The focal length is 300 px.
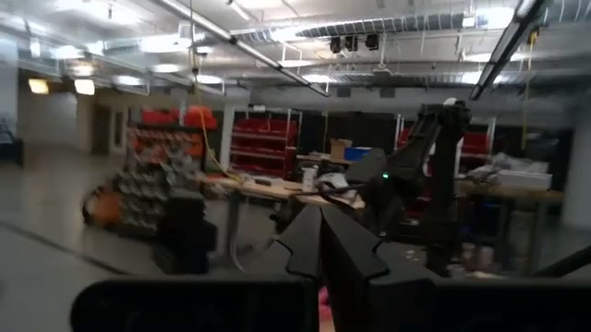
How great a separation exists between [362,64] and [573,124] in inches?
100.49

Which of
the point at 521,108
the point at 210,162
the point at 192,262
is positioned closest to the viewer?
the point at 192,262

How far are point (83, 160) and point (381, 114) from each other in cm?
464.8

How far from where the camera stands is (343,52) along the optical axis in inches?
153.85

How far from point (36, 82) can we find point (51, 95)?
9.61 inches

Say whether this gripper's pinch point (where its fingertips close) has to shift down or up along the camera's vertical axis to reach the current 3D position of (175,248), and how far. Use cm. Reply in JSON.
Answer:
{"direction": "down", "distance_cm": 62.3}

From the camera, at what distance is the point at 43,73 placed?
4.471m

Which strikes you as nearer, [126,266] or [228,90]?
[126,266]

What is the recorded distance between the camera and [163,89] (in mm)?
4858

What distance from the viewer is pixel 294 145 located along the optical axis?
491.3 cm

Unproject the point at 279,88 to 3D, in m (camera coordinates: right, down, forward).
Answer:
(-0.308, -1.362, 5.032)

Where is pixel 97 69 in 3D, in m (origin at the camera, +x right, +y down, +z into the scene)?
(-3.169, -1.574, 4.684)

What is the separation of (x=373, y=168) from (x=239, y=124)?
506.2 centimetres

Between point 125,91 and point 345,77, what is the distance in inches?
138.71

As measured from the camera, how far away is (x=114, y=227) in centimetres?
325.5

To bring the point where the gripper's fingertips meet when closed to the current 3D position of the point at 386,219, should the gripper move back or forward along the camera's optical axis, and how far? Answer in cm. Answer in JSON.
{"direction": "forward", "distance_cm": 35.7}

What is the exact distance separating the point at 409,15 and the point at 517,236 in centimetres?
226.8

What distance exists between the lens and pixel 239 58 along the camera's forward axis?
4.520 metres

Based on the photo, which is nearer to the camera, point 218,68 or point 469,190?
point 469,190

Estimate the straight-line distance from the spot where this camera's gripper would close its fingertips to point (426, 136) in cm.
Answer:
51.9

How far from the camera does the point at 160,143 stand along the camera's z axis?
3.114 metres

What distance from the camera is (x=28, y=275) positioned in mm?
2154

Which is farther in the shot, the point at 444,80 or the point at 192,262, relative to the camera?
the point at 444,80

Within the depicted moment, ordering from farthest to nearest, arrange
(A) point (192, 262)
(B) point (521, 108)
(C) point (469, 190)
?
1. (B) point (521, 108)
2. (A) point (192, 262)
3. (C) point (469, 190)

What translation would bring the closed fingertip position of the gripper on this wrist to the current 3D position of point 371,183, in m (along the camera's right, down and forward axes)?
(0.100, 0.002, 0.337)

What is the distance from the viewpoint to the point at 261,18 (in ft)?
11.569

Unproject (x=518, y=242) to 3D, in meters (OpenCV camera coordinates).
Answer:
(1.854, 0.615, 2.483)
